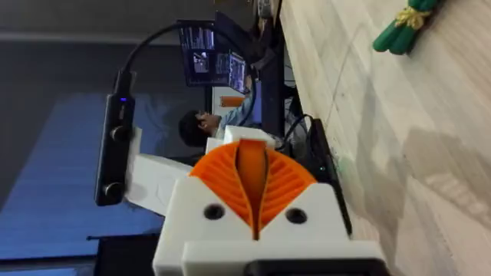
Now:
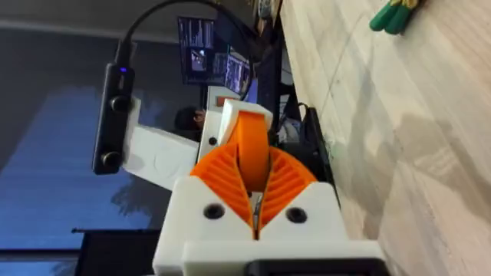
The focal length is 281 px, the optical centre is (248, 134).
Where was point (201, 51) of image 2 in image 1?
[203, 53]
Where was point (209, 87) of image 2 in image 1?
[213, 88]
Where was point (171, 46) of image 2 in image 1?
[172, 48]
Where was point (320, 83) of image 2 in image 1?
[324, 94]
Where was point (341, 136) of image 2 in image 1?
[348, 151]
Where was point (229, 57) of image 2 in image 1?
[232, 57]
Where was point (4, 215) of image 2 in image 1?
[20, 225]
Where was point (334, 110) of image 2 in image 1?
[340, 123]
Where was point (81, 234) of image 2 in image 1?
[96, 240]
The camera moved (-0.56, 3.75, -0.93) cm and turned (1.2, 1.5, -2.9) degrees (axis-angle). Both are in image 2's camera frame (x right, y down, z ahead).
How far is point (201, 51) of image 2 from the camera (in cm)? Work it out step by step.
In image 1: (203, 53)
Lens distortion: small
Without the rotation = (203, 53) rotated by (-1.2, -1.5, 2.9) degrees = (200, 57)
Disparity in y = 57 − 51 = 6 px, too small to triangulate
Estimated depth ≈ 182.8 cm
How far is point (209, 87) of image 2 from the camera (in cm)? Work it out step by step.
In image 1: (213, 88)
Lens distortion: small
Without the rotation = (213, 88) rotated by (-1.2, -1.5, 2.9) degrees = (208, 92)
Disparity in y = 92 − 87 = 5 px, too small to triangulate
Estimated depth ≈ 234.0 cm
